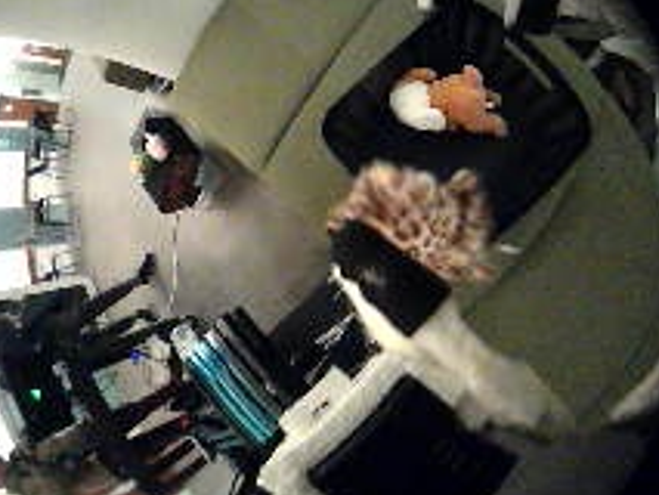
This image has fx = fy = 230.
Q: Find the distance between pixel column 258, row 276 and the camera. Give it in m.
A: 1.22 meters from the camera.
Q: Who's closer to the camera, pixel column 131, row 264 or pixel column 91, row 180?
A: Pixel column 131, row 264 is closer to the camera.
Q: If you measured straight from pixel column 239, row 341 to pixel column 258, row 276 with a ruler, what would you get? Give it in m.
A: Looks like 0.95 meters.
